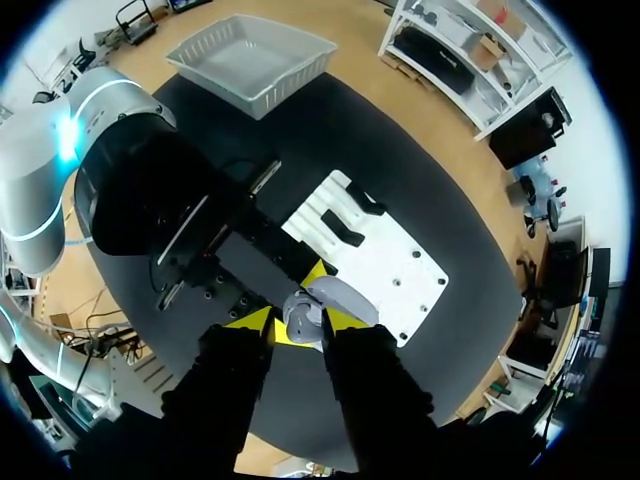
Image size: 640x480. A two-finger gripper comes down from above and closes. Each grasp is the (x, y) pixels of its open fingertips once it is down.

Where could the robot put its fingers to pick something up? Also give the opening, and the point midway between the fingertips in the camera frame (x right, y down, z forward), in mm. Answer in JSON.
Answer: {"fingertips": [[350, 217], [370, 186]], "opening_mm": 64, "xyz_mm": [85, -51, 326]}

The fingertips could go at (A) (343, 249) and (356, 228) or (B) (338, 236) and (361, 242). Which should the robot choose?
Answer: A

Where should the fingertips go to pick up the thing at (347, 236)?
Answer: [[330, 241], [347, 219]]

